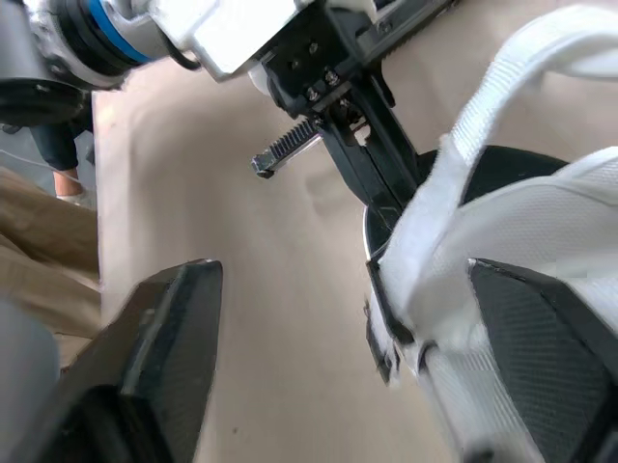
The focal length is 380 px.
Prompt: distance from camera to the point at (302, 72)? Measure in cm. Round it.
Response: 15 centimetres.

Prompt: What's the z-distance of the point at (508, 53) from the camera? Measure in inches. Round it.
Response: 3 inches.

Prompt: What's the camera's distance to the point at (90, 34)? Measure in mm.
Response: Its depth is about 221 millimetres.

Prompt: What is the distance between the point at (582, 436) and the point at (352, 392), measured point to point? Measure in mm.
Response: Roughly 115 millimetres.

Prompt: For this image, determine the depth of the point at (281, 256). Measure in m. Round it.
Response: Roughly 0.22 metres.

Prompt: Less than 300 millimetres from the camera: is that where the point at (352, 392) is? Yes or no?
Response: yes

